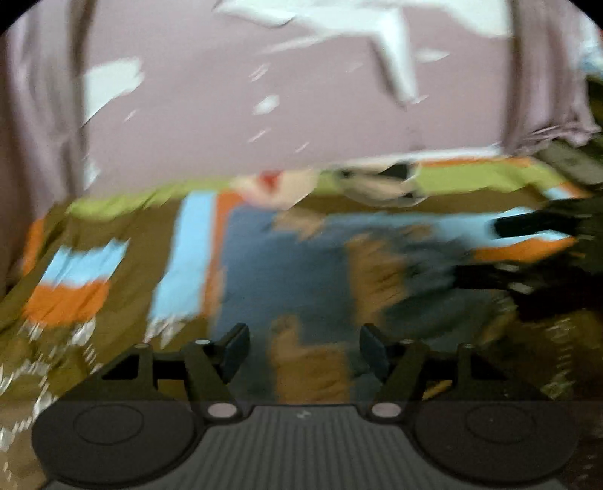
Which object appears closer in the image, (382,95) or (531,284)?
(531,284)

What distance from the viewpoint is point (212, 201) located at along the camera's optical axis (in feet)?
1.118

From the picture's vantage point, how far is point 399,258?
20.9 cm

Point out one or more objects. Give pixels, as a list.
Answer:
- pants (286, 271)

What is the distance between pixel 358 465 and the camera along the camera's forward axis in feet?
0.129

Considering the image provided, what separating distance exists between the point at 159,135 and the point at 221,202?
0.180 meters

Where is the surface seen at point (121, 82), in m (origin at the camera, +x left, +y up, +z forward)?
(0.284, 0.272, 0.296)

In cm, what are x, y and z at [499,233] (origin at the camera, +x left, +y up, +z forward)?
(-18.2, 2.4, 21.7)

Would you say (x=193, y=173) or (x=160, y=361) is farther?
(x=193, y=173)

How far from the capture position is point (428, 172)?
407 millimetres

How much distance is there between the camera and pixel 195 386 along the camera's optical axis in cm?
6.7

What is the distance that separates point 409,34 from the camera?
0.359 metres

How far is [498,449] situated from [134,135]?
50.5 cm

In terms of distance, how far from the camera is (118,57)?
26.8 centimetres

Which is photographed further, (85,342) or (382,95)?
(382,95)

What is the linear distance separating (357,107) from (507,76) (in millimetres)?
447

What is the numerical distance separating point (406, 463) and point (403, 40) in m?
0.559

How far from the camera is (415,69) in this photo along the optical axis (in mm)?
404
